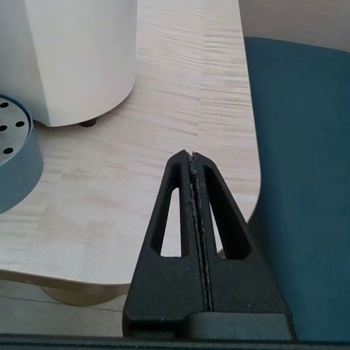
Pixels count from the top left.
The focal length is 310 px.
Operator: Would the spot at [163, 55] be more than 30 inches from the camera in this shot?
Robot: No.
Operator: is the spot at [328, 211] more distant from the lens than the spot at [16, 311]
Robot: No.
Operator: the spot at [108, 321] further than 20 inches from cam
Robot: Yes.
